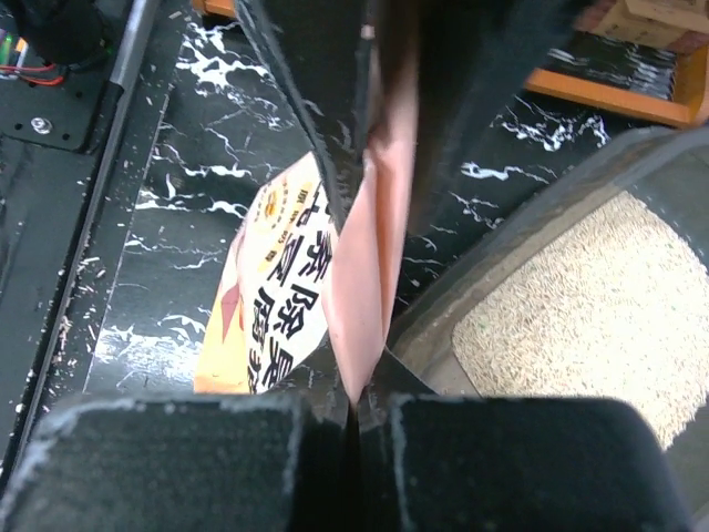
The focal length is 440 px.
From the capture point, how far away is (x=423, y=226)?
136 millimetres

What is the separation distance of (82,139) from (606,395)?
50.9 cm

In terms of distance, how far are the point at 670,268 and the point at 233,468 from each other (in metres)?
0.479

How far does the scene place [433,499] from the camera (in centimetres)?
3.0

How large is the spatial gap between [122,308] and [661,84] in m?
0.565

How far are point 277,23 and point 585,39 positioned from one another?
0.476 metres

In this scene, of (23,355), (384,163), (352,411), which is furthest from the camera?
(23,355)

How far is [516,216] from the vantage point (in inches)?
13.10

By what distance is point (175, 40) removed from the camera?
1.329 ft

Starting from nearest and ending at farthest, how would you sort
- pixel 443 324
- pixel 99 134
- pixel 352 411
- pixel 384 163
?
pixel 352 411 < pixel 384 163 < pixel 443 324 < pixel 99 134

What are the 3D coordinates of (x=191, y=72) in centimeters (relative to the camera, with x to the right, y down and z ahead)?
(-15.7, -18.5, 40.2)

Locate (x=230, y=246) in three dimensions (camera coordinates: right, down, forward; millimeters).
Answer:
(-103, -19, 351)

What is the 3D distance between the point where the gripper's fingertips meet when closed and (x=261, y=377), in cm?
6.5

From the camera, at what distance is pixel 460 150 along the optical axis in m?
0.106

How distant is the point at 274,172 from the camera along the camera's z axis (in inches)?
15.61

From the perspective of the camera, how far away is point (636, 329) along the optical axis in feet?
1.270

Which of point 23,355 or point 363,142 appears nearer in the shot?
point 363,142

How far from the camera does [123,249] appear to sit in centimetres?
37.7

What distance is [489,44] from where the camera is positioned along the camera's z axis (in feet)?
0.261

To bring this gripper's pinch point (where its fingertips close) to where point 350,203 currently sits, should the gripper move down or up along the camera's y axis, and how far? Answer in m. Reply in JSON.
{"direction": "up", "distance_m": 0.037}

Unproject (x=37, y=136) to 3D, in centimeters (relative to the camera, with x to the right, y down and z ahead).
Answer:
(-28.0, -11.6, 37.3)

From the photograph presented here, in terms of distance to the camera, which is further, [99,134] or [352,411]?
[99,134]

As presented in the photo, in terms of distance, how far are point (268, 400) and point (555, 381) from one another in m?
0.381

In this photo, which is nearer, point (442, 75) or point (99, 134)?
point (442, 75)

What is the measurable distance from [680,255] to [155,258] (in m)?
0.483

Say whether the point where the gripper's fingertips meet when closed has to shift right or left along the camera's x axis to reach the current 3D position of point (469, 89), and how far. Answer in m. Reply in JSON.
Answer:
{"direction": "right", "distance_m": 0.024}

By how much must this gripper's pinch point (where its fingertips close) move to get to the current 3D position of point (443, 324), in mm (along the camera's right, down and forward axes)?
(60, 17, 148)
